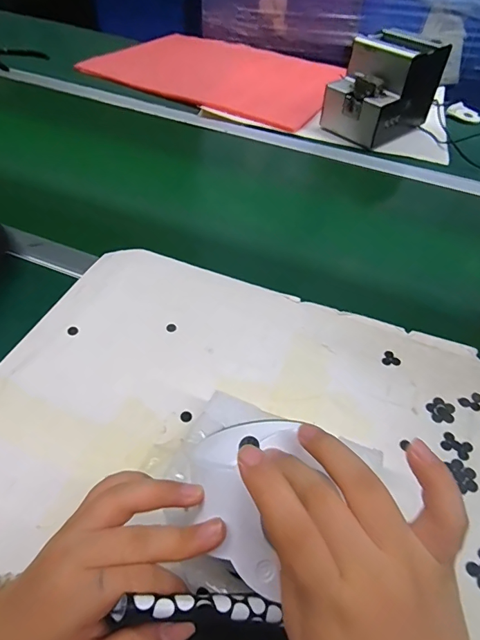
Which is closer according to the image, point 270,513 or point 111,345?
point 270,513

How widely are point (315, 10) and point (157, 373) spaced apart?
1016 millimetres

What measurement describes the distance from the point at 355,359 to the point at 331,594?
299mm

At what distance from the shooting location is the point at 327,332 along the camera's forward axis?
18.07 inches

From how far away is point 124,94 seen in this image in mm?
853

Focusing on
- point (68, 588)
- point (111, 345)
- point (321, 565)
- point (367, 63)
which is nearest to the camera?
point (321, 565)

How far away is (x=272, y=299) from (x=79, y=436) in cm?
24.8

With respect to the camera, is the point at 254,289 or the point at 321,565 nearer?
the point at 321,565

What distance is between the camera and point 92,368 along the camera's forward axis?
409 mm

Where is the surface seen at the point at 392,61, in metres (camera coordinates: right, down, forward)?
(0.261, -0.443, 0.712)

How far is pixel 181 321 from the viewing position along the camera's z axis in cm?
45.2

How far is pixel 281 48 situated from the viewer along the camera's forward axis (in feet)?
3.469

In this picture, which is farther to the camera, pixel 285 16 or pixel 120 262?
pixel 285 16

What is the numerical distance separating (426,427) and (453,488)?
0.783ft

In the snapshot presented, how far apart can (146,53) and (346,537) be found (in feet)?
3.893

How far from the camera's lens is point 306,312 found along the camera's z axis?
47.3cm

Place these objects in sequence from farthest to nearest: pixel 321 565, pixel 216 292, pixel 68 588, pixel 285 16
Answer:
pixel 285 16, pixel 216 292, pixel 68 588, pixel 321 565

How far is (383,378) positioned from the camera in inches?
16.62

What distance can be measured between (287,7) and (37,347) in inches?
40.58

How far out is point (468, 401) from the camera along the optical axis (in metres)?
0.405

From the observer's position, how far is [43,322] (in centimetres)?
44.0

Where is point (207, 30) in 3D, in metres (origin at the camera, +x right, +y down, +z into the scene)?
(-0.088, -0.775, 1.111)

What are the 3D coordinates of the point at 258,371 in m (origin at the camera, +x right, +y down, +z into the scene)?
(0.019, 0.053, 0.427)
